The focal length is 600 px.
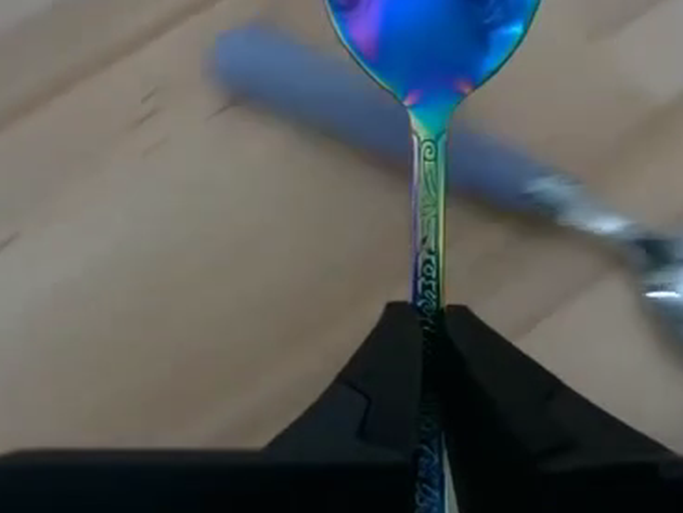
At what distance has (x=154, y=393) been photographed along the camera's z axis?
13.1 cm

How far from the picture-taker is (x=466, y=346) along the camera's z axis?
0.284ft

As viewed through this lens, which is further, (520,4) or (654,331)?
(654,331)

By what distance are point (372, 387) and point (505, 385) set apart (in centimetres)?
1.6

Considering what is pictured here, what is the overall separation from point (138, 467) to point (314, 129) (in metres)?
0.113

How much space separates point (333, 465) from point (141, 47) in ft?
0.449

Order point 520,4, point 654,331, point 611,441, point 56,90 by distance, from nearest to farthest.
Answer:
point 611,441 → point 520,4 → point 654,331 → point 56,90

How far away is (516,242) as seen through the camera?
13.2 cm

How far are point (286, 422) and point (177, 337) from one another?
1.18 inches

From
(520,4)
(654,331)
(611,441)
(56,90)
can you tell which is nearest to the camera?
(611,441)

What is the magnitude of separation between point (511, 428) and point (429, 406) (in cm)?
3.2

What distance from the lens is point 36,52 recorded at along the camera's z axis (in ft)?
0.488

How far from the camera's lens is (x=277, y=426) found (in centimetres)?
12.8

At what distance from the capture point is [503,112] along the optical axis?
138 mm

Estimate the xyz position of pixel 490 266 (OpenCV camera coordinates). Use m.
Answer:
(0.033, 0.002, 0.131)

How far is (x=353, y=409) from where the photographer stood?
6.8 centimetres

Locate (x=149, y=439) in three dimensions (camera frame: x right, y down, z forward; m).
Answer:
(-0.040, 0.038, 0.130)

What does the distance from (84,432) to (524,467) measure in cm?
10.1

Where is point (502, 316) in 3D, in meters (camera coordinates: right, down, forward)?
(0.035, 0.013, 0.129)

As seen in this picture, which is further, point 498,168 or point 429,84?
point 498,168

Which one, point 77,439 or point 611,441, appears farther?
point 77,439

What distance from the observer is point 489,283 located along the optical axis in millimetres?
131

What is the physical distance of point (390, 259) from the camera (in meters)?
0.133
